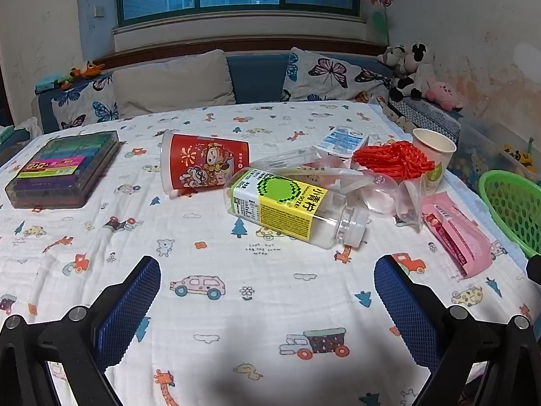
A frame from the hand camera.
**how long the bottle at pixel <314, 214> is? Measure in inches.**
Approx. 6.3 inches

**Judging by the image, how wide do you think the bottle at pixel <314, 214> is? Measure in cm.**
Approx. 6.0 centimetres

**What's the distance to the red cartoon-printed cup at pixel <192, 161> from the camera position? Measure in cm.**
Approx. 32.9 centimetres

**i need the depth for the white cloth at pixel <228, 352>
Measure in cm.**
Approx. 18.3 centimetres

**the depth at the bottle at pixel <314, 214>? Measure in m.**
Approx. 0.262 metres

